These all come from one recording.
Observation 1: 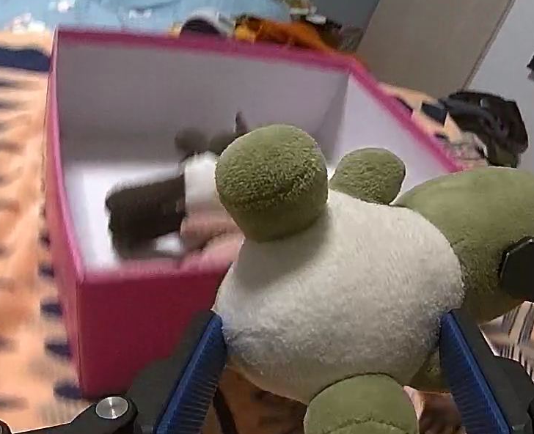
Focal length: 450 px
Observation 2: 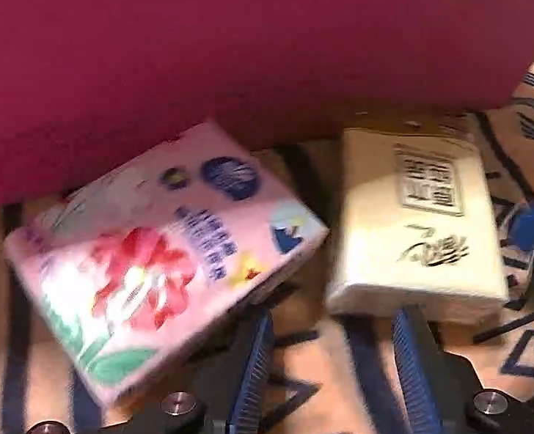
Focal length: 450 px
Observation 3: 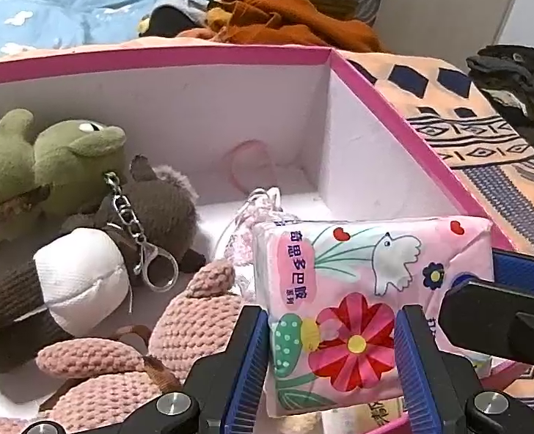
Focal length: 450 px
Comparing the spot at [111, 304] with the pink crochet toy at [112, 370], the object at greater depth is the spot at [111, 304].
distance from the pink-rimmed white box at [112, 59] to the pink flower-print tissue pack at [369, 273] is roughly 21.2 centimeters
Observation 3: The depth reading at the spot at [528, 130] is 136.9 centimeters.
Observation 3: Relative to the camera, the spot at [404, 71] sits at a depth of 55.2 centimeters.
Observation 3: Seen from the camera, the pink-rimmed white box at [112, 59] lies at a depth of 25.3 centimeters.
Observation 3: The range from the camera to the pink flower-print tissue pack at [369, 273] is 12.1 centimeters.
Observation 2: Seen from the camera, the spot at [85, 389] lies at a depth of 11.0 centimeters.
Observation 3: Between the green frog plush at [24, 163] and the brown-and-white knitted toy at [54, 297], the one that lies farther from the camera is the green frog plush.
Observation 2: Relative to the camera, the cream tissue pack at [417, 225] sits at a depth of 12.5 centimeters.
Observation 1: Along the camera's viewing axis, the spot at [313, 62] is 41.5 centimeters out.
